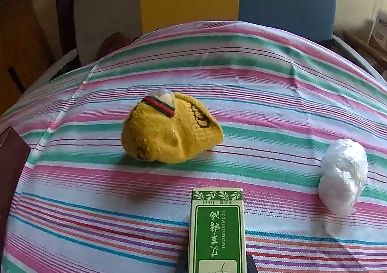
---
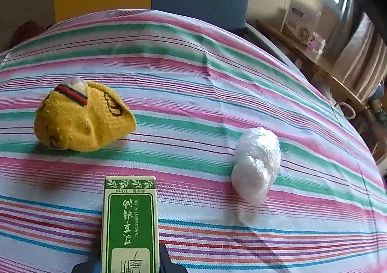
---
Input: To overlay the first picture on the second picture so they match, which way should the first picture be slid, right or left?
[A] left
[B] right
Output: A
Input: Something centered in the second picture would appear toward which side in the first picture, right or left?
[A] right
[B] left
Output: A
